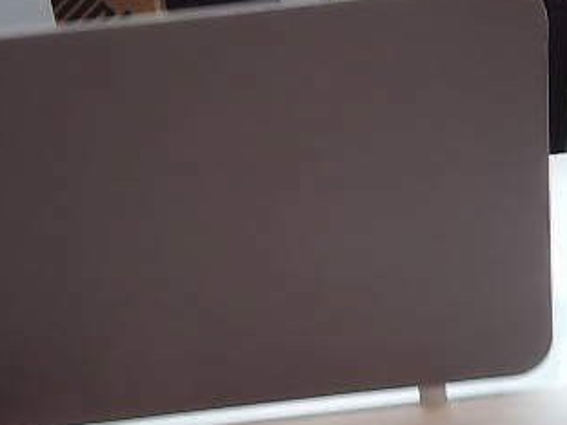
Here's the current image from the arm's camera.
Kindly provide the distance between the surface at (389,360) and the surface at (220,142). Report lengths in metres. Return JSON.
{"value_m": 0.229}
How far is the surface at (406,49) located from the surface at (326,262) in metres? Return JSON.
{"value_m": 0.175}
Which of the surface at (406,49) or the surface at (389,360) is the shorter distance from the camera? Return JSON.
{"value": "surface at (406,49)"}
